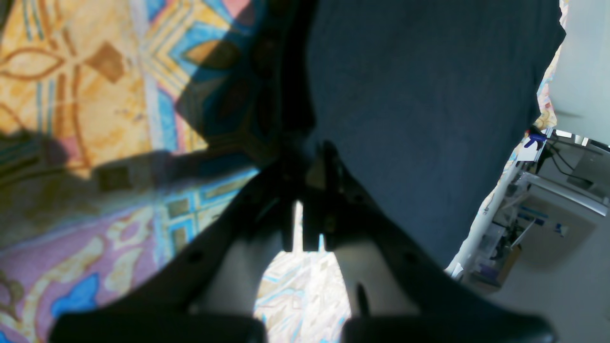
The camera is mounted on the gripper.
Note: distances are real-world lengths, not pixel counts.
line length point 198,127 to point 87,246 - 5 cm.
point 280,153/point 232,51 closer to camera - Point 232,51.
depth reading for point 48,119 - 6 cm.
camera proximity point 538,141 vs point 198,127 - Point 198,127.
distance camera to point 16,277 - 7 cm.
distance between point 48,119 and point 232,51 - 5 cm.
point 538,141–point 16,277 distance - 121 cm.
